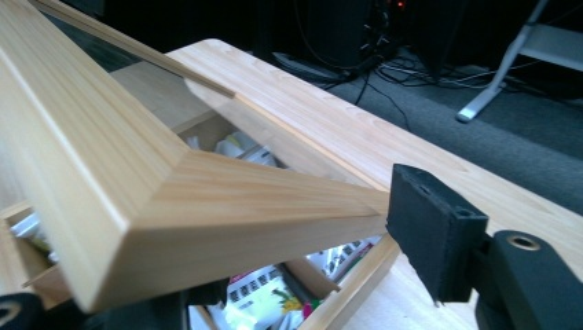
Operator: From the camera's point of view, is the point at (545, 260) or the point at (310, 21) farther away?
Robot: The point at (310, 21)
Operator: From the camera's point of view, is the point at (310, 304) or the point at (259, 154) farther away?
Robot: The point at (259, 154)
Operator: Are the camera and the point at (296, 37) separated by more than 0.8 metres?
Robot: Yep
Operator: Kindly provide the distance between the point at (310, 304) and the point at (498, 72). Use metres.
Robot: 1.89 metres
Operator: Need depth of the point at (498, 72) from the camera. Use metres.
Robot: 1.60 metres
